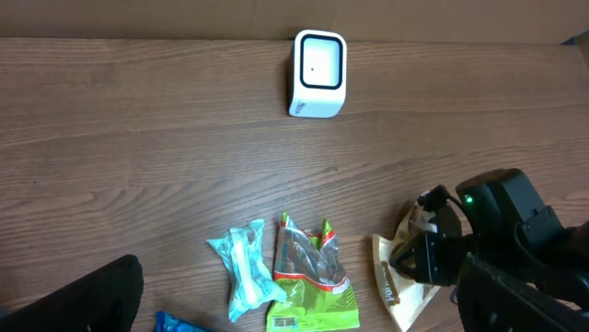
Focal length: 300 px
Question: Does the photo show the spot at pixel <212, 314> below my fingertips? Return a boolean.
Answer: True

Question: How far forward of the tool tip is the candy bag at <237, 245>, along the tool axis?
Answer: 248 mm

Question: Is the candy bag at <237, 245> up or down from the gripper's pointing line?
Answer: Down

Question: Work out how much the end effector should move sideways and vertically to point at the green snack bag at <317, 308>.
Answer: 32 mm to the right; 299 mm down

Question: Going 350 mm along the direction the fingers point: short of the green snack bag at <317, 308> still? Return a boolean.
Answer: False

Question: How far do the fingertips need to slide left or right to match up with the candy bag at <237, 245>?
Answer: 79 mm to the left

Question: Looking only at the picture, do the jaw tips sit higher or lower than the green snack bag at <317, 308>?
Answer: Higher

